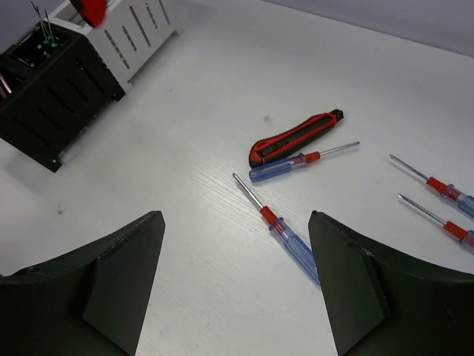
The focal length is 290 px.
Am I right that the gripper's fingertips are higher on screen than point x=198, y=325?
Yes.
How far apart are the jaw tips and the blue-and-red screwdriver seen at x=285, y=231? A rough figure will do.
227 millimetres in a straight line.
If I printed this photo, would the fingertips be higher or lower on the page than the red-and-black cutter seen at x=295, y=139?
In the photo, the fingertips appear lower than the red-and-black cutter seen at x=295, y=139.
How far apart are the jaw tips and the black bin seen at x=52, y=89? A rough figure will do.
414 millimetres in a straight line.
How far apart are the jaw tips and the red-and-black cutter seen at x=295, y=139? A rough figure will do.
298 millimetres in a straight line.
